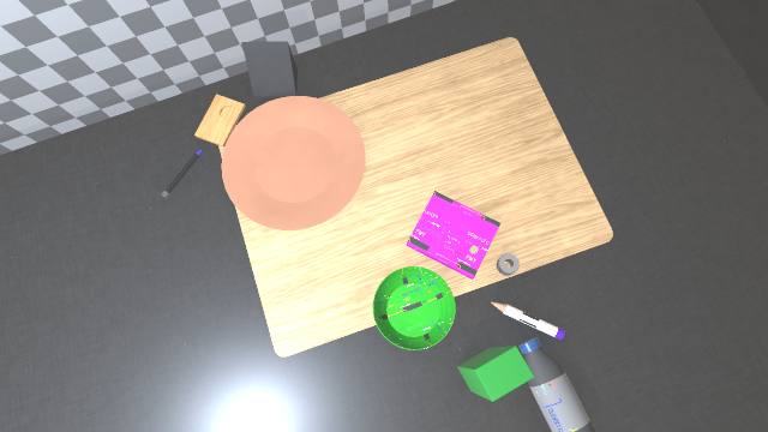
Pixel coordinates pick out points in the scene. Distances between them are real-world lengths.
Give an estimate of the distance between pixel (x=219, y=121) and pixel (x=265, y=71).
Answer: ~123 mm
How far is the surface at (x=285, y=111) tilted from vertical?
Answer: ~71°
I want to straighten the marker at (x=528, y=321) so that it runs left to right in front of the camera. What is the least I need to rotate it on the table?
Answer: ~25°
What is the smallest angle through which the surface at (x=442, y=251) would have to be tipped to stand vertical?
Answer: ~90°
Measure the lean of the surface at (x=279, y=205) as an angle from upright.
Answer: ~73°
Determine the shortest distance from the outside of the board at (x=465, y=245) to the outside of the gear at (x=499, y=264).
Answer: ~22 mm
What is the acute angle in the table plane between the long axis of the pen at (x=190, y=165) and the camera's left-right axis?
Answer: ~57°
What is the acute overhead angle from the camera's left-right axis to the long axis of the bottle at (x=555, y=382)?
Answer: ~66°
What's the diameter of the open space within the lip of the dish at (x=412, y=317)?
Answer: ~122 mm
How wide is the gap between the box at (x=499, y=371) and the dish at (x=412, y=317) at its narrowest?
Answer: ~47 mm
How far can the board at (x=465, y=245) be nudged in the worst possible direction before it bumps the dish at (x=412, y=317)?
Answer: ~32 mm
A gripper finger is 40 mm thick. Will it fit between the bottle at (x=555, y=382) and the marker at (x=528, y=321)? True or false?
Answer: False
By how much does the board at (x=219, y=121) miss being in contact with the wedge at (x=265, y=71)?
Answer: ~23 mm
